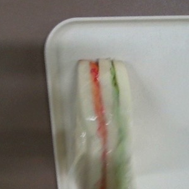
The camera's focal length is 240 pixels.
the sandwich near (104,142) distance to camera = 24.5 cm.
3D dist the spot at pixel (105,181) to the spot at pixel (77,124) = 6.7 cm.
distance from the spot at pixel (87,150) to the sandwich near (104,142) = 1.9 cm.
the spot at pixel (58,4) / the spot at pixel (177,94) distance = 16.3 cm.
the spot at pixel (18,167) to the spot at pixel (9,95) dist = 9.1 cm.
